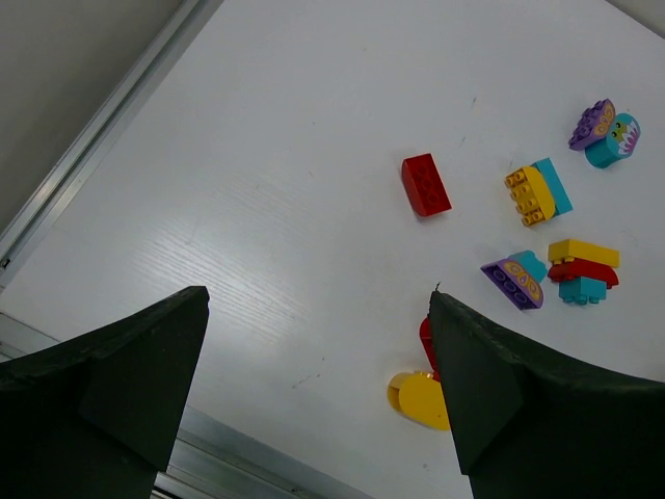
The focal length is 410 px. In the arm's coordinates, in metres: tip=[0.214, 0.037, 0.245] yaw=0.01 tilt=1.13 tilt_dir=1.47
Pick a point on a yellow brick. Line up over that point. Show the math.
Yellow brick: at (566, 250)
Going straight down, the gripper lands at: (268, 330)
Error right in the image ≈ 0.307 m
Error up in the image ≈ 0.088 m
Image right, in the arm's axes = (cos(yaw), sin(yaw)) = (cos(0.01), sin(0.01)) = (1.000, 0.010)
Image up, in the arm's axes = (-sin(yaw), cos(yaw)) = (-0.010, 1.000)
Move = error right × image right + error up × image up = 0.307 × (1.000, 0.010) + 0.088 × (-0.010, 1.000) = (0.306, 0.091) m
New position = tip + move = (0.214, 0.037) + (0.306, 0.091) = (0.520, 0.128) m
Length of the move = √(0.306² + 0.091²) = 0.319 m
Lined up to begin with (within 0.02 m)? 0.319 ≥ 0.02, so no
